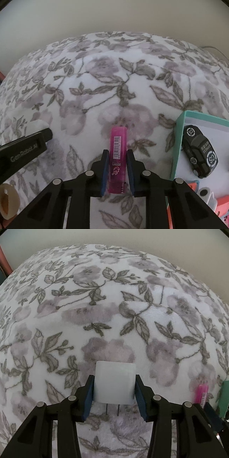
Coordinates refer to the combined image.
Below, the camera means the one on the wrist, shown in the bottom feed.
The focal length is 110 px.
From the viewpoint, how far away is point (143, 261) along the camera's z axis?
0.216 metres

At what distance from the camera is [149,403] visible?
0.070 m

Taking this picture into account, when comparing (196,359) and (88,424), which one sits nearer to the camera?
(88,424)

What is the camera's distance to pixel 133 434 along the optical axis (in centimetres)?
10.3

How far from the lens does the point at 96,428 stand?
0.345ft

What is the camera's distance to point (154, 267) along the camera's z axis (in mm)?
208

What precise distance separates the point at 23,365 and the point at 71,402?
13.0 centimetres

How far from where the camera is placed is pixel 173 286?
0.187 meters

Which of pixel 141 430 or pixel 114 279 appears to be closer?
pixel 141 430

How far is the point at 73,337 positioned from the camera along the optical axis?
5.66 inches

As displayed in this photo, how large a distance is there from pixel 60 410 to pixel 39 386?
0.095 m

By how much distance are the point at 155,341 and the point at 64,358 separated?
128mm

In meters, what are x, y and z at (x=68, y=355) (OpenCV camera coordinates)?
(-0.062, 0.016, 0.136)

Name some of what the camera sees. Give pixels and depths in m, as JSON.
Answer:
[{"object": "white plug", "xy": [115, 382], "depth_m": 0.101}, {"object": "floral blanket", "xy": [96, 308], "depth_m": 0.143}]

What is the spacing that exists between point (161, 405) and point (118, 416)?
7.2 centimetres

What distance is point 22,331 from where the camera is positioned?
14.4 centimetres

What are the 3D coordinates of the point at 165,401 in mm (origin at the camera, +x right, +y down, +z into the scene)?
(39, 44, 68)

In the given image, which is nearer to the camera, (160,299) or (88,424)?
(88,424)
